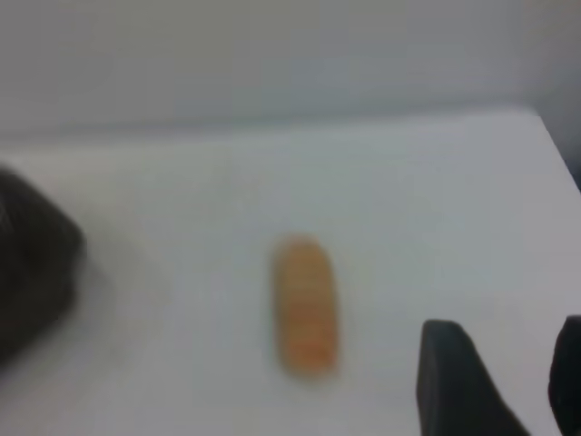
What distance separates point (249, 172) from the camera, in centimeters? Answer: approx. 69.5 cm
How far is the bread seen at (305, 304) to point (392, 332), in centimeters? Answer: approx. 9.2 cm
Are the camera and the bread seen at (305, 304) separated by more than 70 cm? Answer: nope
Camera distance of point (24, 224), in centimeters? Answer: approx. 54.0 cm
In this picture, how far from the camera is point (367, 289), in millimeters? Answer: approx. 569 mm
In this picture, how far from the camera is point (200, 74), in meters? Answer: approx. 0.679 m
